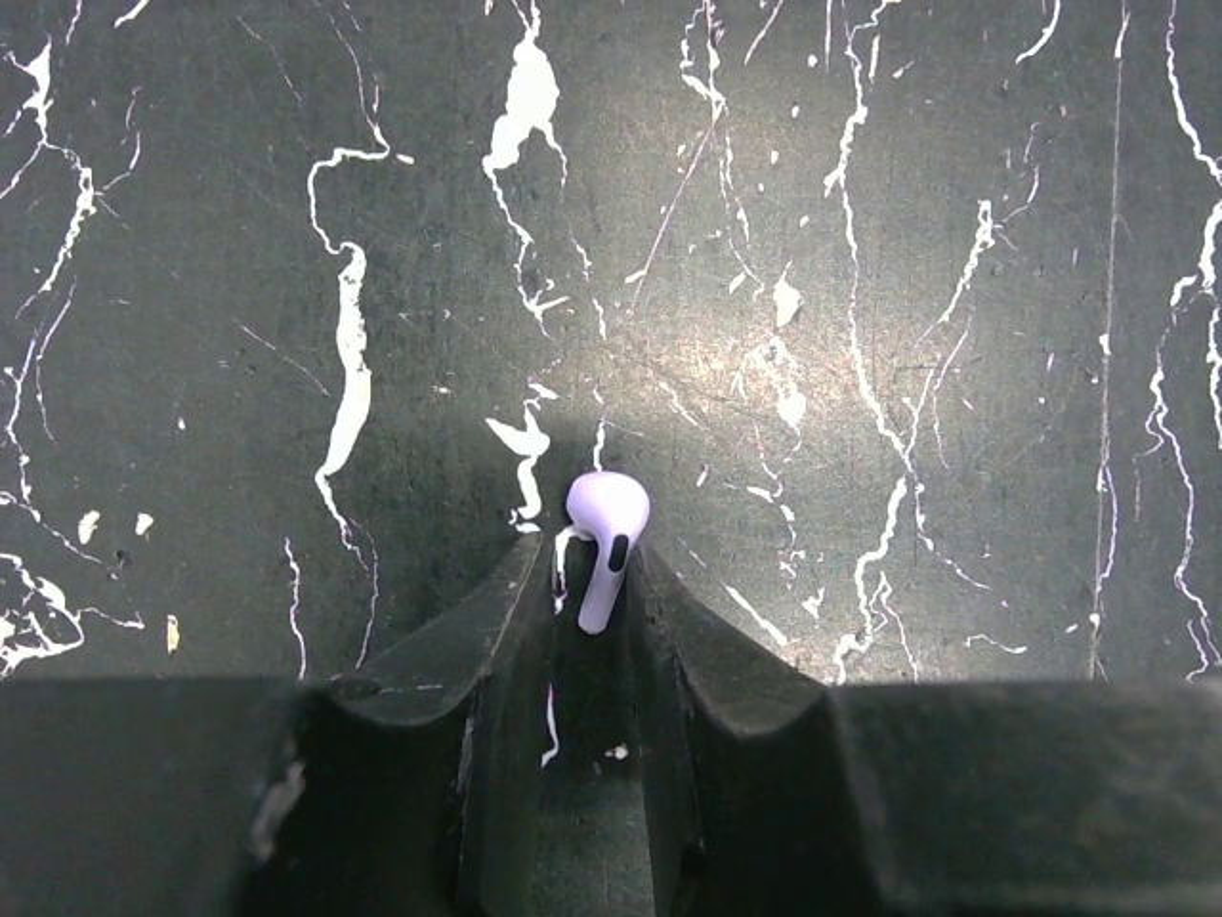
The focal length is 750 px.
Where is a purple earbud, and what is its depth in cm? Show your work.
Location: (608, 505)
Opposite edges: (608, 472), (608, 621)
Size in pixels = 621 - 472 = 149 px
Real size ≈ 3.1 cm
Depth = focal length · real size / size in pixels = 750 · 3.1 / 149 = 15.6 cm
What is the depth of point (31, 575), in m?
0.157
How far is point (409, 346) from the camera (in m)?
0.157
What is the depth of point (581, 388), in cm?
15.8
